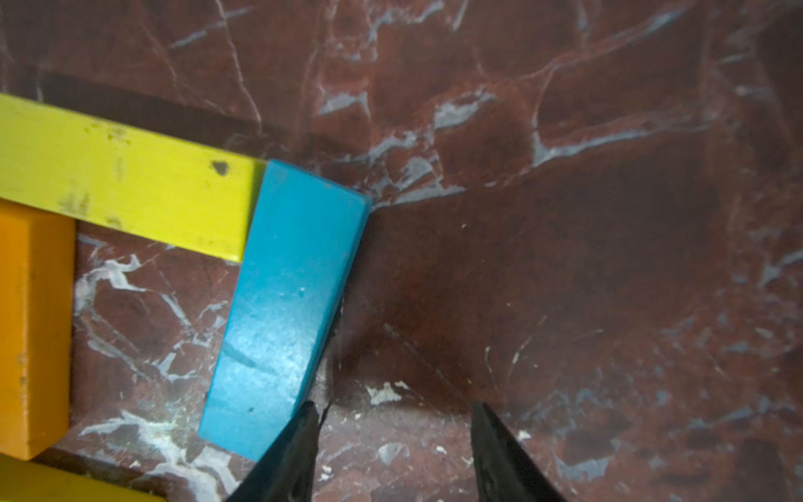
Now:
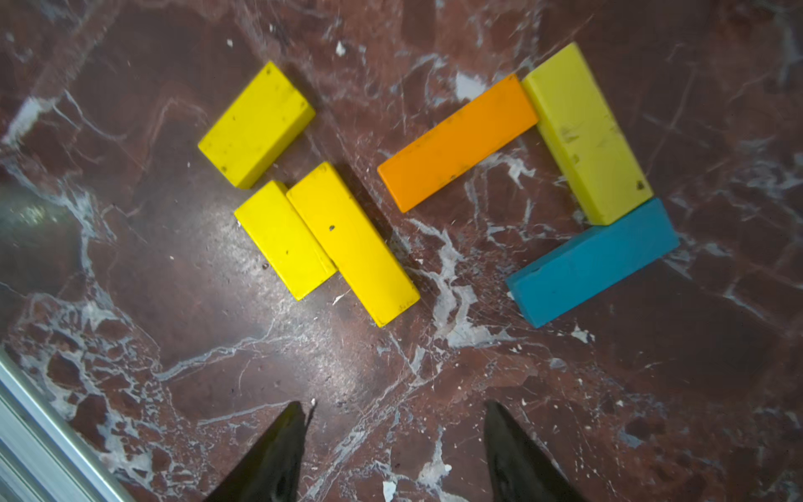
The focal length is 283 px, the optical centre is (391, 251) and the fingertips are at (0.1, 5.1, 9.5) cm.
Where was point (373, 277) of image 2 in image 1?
out of view
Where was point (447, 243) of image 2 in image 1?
[139, 422]
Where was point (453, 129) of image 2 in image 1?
out of view
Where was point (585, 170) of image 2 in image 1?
[141, 218]
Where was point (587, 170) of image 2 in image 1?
[143, 215]
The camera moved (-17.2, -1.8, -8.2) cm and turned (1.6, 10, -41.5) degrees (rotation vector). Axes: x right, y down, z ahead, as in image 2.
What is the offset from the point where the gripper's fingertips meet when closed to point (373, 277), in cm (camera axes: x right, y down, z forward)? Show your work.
Same point in image 1: out of view, so can't triangulate
Depth: about 16.2 cm
Right of the camera = (x - centre x) * depth / focal length = (373 - 391) * 16.2 / 283 = -1.0 cm
Down from the camera = (y - centre y) * depth / focal length = (277 - 251) * 16.2 / 283 = 1.5 cm
From the fingertips = (right, down, depth) - fingertips = (-1.0, 1.5, 16.2) - (0.1, 5.1, 9.5) = (-1.1, -3.6, 6.7) cm
Would the fingertips close on that exact spot? no
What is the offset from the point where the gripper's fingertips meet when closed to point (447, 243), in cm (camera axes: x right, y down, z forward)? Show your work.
Same point in image 1: (139, 422)
Lens distortion: small
With the camera's turn undone = (139, 422) rotated by (-1.6, -10, 41.5) degrees = (-40, 190)
Disparity in x = -40 - 447 = -487 px
Pixels from centre = -40 - 391 = -431 px
Depth = (focal length * move right - pixels from centre * move ahead) / disparity = (283 * (-17.2) - (-431) * (-8.2)) / (-487) = (-4867.6 - 3534.2) / (-487) = -8401.8 / (-487) = 17.3 cm
Right of the camera = (x - centre x) * depth / focal length = (447 - 391) * 17.3 / 283 = 3.4 cm
Down from the camera = (y - centre y) * depth / focal length = (243 - 251) * 17.3 / 283 = -0.5 cm
From the fingertips = (right, down, depth) - fingertips = (3.4, -0.5, 17.3) - (0.1, 5.1, 9.5) = (3.3, -5.6, 7.8) cm
Would the fingertips close on that exact spot? no
